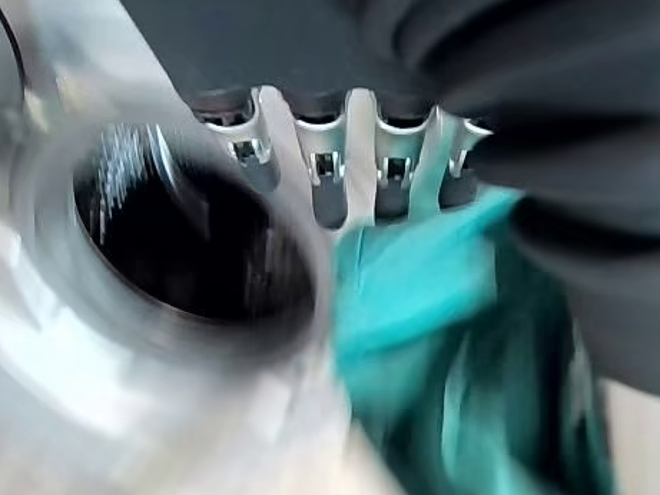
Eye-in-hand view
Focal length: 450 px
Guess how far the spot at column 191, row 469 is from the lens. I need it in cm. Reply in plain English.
The spot at column 191, row 469 sits about 63.1 cm away.
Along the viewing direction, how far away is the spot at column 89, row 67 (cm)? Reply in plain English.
Looks like 35.0 cm.
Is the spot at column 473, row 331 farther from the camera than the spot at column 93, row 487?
No.
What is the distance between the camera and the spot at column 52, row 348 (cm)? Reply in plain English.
Roughly 50.4 cm.
